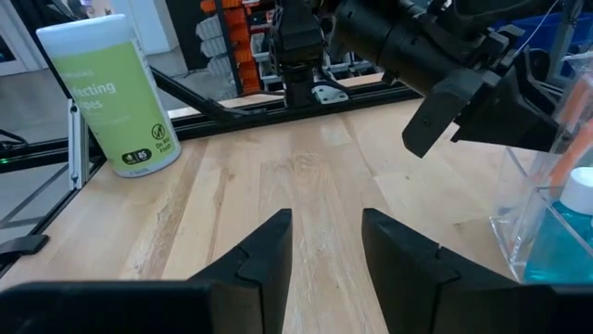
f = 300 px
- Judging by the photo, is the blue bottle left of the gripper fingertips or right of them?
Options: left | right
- right
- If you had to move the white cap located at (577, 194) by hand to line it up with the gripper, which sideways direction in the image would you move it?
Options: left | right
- left
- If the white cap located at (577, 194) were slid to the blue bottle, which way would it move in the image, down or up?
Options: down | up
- down
